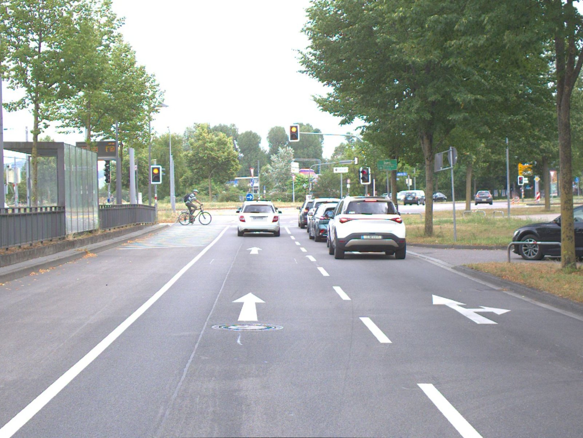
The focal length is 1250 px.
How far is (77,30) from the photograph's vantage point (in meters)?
32.2

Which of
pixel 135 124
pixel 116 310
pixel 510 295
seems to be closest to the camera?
pixel 116 310

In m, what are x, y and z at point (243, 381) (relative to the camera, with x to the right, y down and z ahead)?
(-0.40, 1.36, 10.54)

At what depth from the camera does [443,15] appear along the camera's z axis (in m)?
23.0

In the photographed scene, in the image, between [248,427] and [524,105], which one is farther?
[524,105]

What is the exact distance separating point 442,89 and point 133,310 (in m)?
25.8

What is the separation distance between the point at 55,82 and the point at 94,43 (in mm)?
1665

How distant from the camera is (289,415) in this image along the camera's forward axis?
8.92m

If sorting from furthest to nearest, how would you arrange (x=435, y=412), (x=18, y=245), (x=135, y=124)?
1. (x=135, y=124)
2. (x=18, y=245)
3. (x=435, y=412)

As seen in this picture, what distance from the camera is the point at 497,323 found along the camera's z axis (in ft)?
52.2

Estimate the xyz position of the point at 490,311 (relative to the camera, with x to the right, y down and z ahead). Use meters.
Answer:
(2.81, 1.30, 17.70)

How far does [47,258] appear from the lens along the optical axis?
94.8ft

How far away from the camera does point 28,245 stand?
91.7 feet

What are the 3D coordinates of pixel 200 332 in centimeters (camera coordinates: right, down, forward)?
(-105, 130, 1440)

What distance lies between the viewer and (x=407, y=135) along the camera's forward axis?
5124cm

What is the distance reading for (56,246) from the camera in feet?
99.6

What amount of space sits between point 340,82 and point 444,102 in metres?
4.77

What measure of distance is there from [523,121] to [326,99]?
11974mm

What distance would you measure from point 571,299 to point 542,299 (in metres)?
1.81

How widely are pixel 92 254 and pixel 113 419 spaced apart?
24.3m

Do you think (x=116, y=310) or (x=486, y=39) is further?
(x=486, y=39)

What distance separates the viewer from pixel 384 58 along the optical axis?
45.6 m

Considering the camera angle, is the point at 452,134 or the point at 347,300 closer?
the point at 347,300
